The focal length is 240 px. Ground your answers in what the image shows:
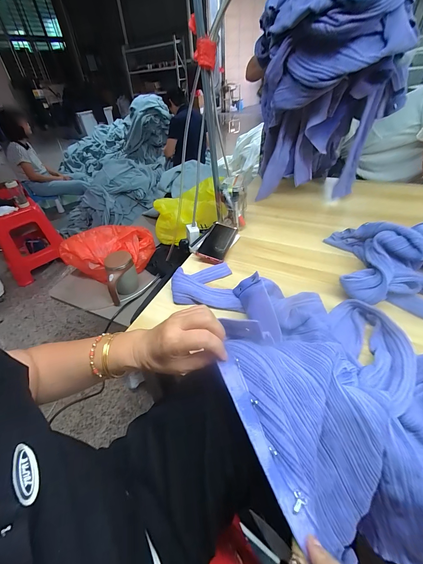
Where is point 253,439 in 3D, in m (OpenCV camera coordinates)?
(0.037, 0.147, 0.254)

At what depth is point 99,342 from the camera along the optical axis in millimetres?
351

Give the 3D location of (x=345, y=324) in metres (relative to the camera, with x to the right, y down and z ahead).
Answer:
(0.251, 0.075, 0.492)

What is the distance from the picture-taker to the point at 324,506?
343 millimetres

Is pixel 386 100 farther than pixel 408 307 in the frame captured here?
Yes

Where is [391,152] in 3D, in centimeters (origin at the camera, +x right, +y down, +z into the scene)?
(73.0, -54.3, 97.6)

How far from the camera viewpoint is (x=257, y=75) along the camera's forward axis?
0.833 metres

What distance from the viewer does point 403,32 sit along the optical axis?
476 mm

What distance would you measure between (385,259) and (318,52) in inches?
20.34

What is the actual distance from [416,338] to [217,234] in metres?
0.547

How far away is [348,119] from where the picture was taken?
29.32 inches

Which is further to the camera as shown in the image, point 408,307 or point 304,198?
point 304,198

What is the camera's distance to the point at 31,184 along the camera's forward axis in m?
2.101

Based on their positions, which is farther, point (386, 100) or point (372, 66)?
point (386, 100)

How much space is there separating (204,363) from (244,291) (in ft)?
0.804

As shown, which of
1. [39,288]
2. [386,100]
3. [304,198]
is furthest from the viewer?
[39,288]

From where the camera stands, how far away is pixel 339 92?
22.94 inches

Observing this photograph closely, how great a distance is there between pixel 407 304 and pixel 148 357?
0.514m

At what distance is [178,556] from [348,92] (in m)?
0.939

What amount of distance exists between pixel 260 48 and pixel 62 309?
164.6 centimetres

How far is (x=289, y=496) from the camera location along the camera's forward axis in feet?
0.797

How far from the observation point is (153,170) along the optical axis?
7.166 ft

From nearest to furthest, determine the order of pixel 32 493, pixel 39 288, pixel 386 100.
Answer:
pixel 32 493, pixel 386 100, pixel 39 288
